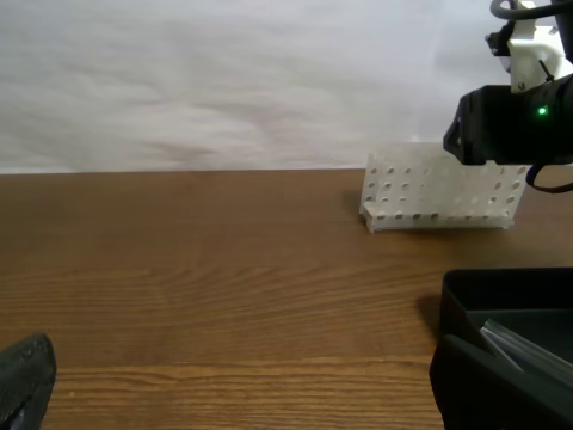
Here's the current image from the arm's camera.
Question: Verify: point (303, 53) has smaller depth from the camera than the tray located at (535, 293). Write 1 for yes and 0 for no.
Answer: 0

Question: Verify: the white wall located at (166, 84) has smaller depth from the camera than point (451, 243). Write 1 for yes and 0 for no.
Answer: 0

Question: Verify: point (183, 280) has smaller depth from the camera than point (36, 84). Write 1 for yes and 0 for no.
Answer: 1

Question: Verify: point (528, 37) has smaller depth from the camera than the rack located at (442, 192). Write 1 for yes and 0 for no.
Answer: 1

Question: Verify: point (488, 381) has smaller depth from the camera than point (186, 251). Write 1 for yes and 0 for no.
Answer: 1

